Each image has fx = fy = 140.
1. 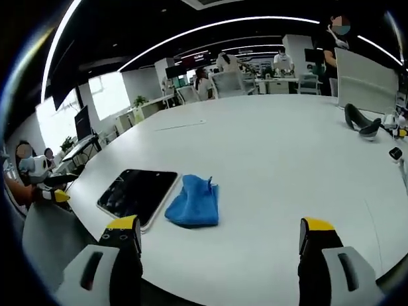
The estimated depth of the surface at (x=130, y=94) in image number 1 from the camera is sixteen feet.
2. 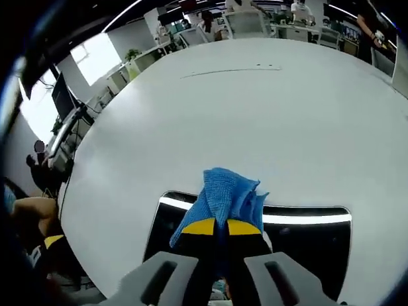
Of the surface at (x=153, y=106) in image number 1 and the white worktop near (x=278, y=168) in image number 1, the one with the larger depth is the surface at (x=153, y=106) in image number 1.
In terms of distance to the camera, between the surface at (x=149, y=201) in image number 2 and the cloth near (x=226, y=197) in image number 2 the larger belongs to the surface at (x=149, y=201) in image number 2.
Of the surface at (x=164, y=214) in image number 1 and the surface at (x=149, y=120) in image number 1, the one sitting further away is the surface at (x=149, y=120) in image number 1.
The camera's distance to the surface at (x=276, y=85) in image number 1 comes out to seven feet.
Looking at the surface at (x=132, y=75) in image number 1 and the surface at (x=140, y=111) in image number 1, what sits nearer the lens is the surface at (x=140, y=111) in image number 1.
